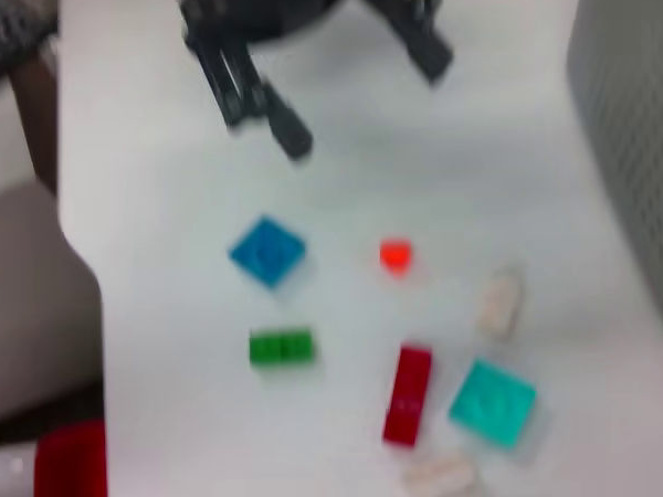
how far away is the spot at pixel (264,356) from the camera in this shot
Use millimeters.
approximately 334 millimeters
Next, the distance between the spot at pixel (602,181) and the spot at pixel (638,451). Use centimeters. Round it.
approximately 14 centimeters
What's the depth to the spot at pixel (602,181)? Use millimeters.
approximately 362 millimeters
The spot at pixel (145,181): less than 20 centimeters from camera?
no
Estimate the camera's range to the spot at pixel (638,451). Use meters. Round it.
approximately 0.30 meters
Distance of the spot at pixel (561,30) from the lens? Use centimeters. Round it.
approximately 43 centimeters
